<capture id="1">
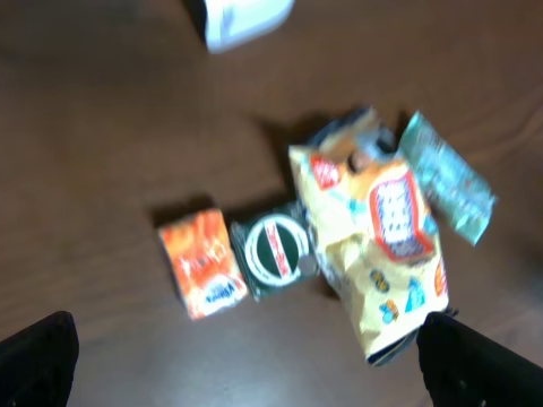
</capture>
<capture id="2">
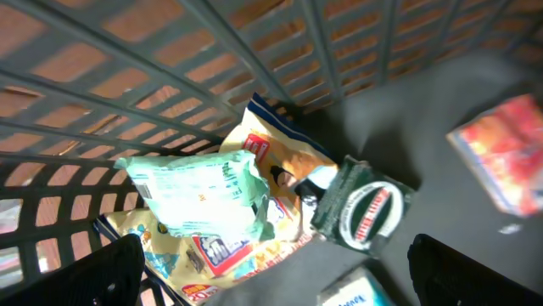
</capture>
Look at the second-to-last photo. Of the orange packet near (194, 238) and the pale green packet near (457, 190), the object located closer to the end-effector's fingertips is the orange packet.
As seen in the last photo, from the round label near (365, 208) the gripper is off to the left.
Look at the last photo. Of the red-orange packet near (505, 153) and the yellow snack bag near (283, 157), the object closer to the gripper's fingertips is the yellow snack bag.
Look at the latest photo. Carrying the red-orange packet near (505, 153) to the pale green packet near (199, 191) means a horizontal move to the left in the frame.
